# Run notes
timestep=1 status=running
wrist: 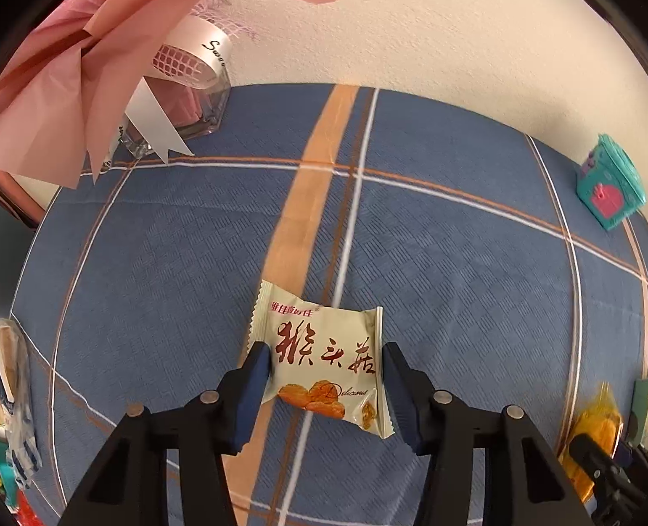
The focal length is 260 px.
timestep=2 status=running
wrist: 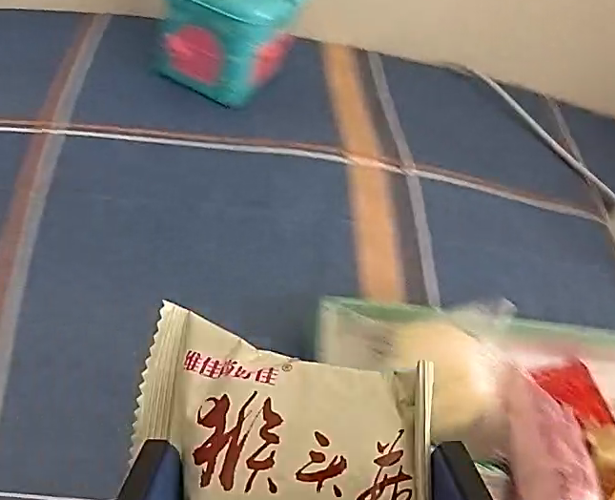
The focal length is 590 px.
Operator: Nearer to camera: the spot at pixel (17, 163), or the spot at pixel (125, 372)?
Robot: spot at pixel (125, 372)
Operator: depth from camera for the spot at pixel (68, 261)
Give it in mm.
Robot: 290
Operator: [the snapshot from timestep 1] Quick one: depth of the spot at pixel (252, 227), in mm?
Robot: 164
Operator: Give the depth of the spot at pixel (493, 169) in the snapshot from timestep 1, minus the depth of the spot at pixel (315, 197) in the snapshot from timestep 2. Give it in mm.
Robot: -184
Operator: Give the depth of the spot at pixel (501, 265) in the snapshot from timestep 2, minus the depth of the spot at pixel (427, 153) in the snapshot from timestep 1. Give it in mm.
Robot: 193
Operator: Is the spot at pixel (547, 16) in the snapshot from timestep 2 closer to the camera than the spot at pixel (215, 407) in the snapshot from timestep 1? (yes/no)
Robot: No
